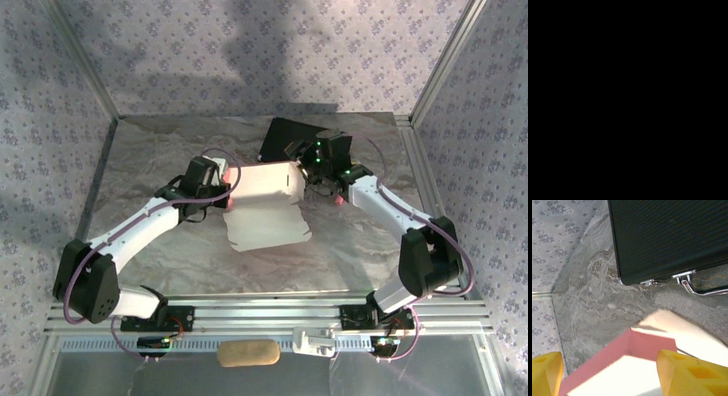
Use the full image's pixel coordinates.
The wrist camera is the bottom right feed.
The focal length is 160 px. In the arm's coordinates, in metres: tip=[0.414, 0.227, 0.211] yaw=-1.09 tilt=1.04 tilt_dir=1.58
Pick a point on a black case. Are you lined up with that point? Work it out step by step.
Black case: at (673, 236)
Spot straight below the gripper: (647, 347)
Error right in the picture ≈ -0.041 m, after correcting for the viewing angle (in raw pixels, the point is right of the landing spot)
Error up in the picture ≈ 0.103 m
Picture right, in the arm's axes = (cos(yaw), sin(yaw)) = (cos(-1.09), sin(-1.09)) = (0.462, -0.887)
Picture up, in the arm's axes = (-sin(yaw), cos(yaw)) = (0.887, 0.462)
Move = error right × picture right + error up × picture up = -0.041 × (0.462, -0.887) + 0.103 × (0.887, 0.462) = (0.072, 0.084) m
Target = tip + move = (0.414, 0.227) + (0.072, 0.084) = (0.486, 0.311) m
Distance to move = √(0.072² + 0.084²) = 0.111 m
Lined up (within 0.02 m)? 0.111 ≥ 0.02, so no
